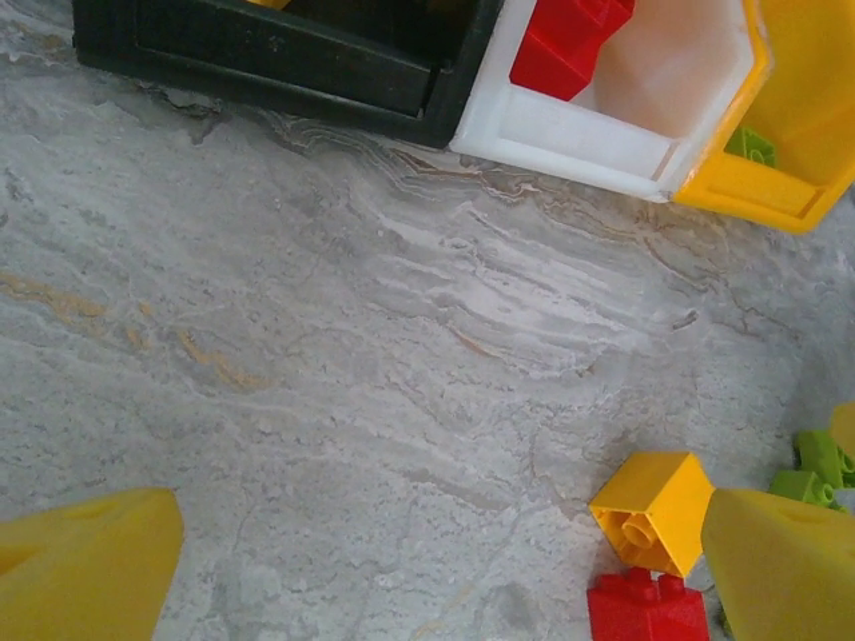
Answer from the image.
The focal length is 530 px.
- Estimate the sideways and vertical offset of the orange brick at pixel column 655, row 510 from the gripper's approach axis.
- Right 0.083 metres, down 0.081 metres.
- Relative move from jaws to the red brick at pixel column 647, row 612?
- Right 0.077 metres, down 0.108 metres, forward 0.059 metres.
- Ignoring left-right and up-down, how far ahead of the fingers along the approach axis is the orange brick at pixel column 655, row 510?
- Approx. 0.082 metres.
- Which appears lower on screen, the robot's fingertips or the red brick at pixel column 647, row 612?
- The red brick at pixel column 647, row 612.
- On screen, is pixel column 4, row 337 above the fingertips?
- Yes.
